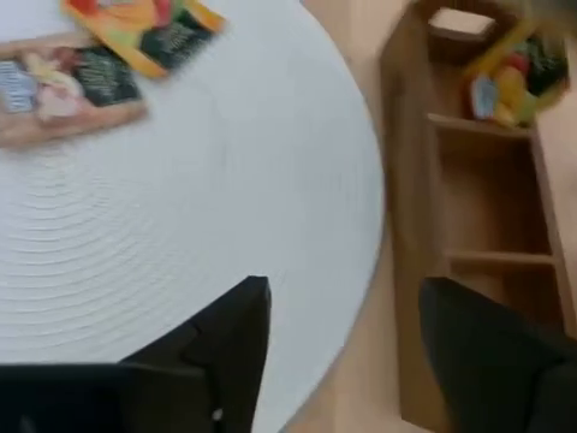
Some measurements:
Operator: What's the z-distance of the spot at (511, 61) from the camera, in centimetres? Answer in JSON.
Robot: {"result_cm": 22.9}
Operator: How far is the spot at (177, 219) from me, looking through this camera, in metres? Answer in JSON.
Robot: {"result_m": 0.214}
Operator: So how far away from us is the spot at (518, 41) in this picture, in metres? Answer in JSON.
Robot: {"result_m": 0.226}
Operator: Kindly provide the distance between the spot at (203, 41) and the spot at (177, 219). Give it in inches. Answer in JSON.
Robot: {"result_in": 4.6}
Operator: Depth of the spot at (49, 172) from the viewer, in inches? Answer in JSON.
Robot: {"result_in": 8.2}
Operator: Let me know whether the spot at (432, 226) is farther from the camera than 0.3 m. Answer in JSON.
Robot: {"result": false}
